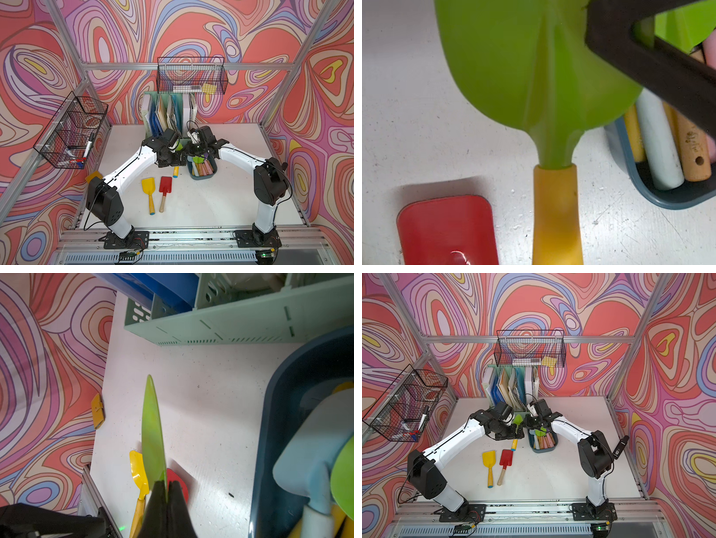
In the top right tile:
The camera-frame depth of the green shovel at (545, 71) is 10.5 cm.
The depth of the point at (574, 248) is 10.8 cm.
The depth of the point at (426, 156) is 23.6 cm.
